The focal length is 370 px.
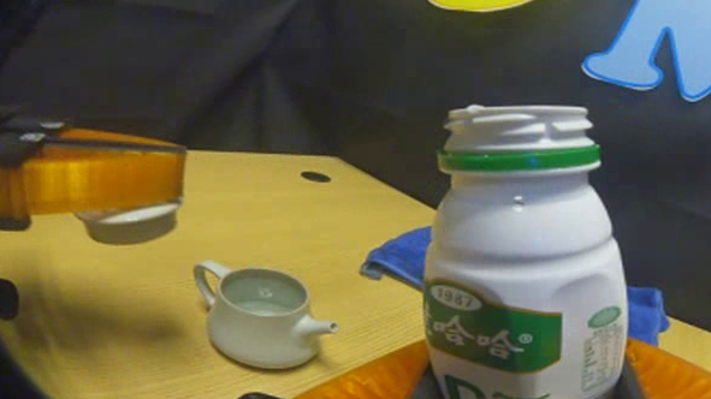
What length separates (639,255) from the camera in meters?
0.361

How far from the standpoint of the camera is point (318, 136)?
0.814m

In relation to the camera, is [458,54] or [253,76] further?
[253,76]

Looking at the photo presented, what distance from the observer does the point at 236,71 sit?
79.2 cm

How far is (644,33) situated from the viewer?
321 mm

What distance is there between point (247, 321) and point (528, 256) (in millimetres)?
182

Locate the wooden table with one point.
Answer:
(130, 361)

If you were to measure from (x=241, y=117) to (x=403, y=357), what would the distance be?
2.746ft

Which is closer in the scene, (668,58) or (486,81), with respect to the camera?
(668,58)

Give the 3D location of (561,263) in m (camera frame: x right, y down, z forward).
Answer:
(0.046, 0.017, 0.073)

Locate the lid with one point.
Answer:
(128,221)

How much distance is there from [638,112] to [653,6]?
19.7cm

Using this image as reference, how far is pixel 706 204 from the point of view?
0.944ft

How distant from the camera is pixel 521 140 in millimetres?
77

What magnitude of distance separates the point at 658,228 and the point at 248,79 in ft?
2.891

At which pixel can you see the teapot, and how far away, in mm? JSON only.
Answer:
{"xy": [260, 328], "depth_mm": 203}

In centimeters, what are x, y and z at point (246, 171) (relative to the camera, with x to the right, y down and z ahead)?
(-20.7, -5.8, 63.0)

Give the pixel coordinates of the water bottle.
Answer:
(521, 301)

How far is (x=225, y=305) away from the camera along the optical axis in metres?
0.205

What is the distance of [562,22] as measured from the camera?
1.337ft

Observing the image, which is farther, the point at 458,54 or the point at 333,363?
the point at 458,54
